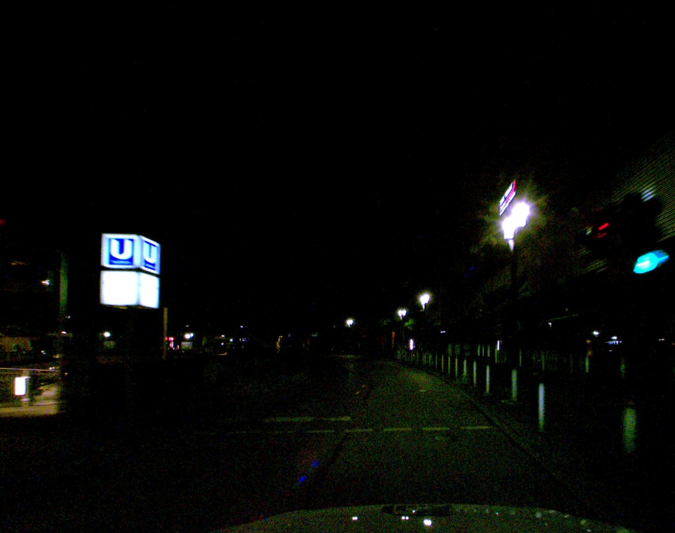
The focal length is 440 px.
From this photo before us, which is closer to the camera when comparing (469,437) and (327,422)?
(469,437)

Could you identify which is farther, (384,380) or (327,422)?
(384,380)

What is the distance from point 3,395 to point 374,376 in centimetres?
1297

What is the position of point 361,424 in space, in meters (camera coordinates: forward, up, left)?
(8.09, -2.97, -0.51)

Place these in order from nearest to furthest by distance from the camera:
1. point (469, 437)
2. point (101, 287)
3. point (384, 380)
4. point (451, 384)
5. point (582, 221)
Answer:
point (582, 221) → point (469, 437) → point (101, 287) → point (451, 384) → point (384, 380)

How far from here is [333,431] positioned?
7.60 metres

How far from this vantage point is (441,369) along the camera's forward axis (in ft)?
74.7

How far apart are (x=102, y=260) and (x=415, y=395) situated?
8.27 m

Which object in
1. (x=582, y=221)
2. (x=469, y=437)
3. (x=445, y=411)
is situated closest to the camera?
(x=582, y=221)

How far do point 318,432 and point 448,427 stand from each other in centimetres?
233

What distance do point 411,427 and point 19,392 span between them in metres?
12.6

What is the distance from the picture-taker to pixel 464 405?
9786 mm

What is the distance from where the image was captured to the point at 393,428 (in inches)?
300

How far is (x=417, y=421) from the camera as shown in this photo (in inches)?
321

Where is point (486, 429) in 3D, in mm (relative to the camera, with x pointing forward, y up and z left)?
(7051, -2776, -2635)

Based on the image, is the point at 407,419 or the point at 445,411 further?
the point at 445,411

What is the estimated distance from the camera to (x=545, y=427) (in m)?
6.74

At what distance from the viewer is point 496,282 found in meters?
21.2

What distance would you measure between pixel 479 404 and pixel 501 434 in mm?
2982

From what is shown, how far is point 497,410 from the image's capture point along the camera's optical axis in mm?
8718

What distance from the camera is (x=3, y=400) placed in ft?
46.4

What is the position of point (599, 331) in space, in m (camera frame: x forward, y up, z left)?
(12.28, -1.86, -8.15)

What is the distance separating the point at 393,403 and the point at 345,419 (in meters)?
2.62
